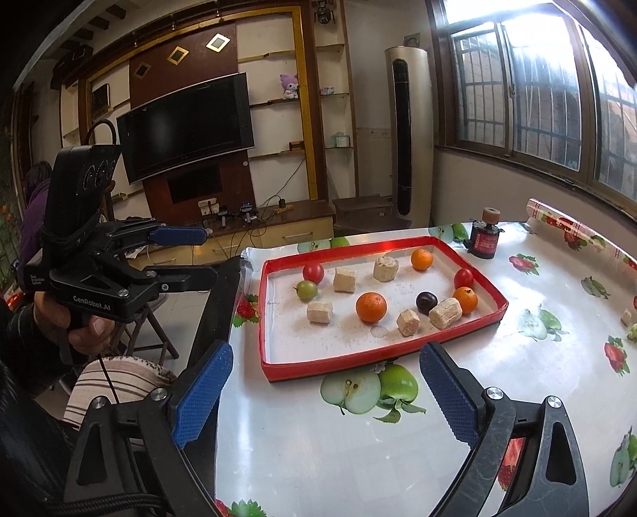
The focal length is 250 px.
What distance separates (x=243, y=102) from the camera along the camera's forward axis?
4.990 ft

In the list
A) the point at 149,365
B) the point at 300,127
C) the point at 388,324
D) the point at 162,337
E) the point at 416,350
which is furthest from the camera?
the point at 300,127

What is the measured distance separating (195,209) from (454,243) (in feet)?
7.244

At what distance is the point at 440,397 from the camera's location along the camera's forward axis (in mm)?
84

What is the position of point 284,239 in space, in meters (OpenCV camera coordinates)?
(-0.312, -0.270, 1.874)

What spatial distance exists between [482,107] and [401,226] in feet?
4.743

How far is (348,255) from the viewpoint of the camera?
39.5 centimetres

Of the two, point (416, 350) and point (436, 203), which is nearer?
point (416, 350)

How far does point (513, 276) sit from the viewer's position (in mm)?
334

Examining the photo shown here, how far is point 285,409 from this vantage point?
0.200 meters

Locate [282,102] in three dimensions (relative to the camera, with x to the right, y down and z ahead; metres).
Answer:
(-0.359, -1.435, 1.661)

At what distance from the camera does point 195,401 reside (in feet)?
0.228

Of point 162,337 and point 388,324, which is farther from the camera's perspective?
point 162,337

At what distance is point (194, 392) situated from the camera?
0.070 meters

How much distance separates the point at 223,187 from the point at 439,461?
2.271 meters

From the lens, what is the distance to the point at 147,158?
5.129 ft

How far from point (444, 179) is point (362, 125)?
0.879 m

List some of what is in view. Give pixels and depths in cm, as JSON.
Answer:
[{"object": "fruit-print tablecloth", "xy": [438, 429], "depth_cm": 16.5}, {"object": "red-rimmed tray", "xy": [374, 354], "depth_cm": 21.9}, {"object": "green fruit", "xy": [306, 290], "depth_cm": 31.9}, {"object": "dark plum", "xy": [426, 302], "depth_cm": 28.0}, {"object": "small dark red-labelled bottle", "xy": [484, 237], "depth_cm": 37.2}]
